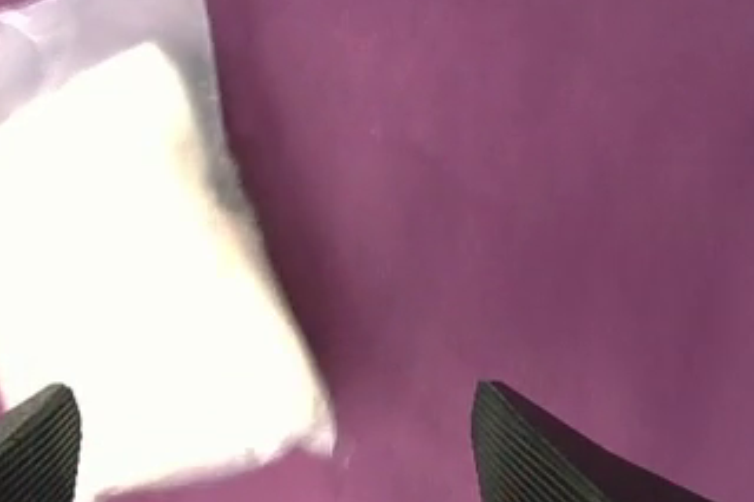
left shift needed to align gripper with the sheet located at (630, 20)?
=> no
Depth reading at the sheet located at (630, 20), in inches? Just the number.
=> 7
